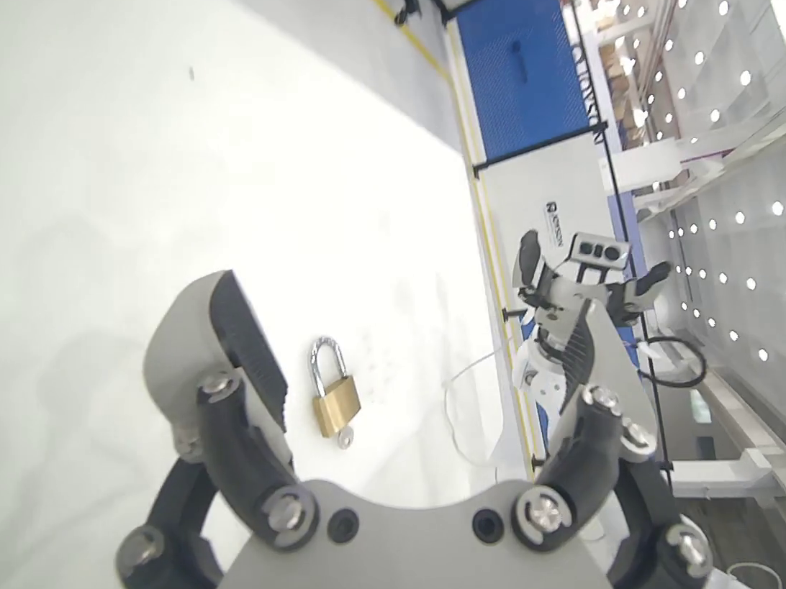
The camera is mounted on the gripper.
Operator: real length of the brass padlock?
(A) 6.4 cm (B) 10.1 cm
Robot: B
